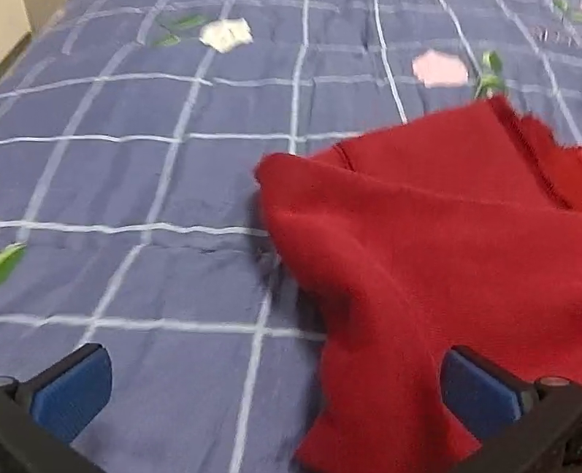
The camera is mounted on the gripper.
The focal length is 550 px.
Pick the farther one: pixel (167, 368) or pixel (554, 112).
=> Pixel (554, 112).
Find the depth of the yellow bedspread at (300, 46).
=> No yellow bedspread in this image.
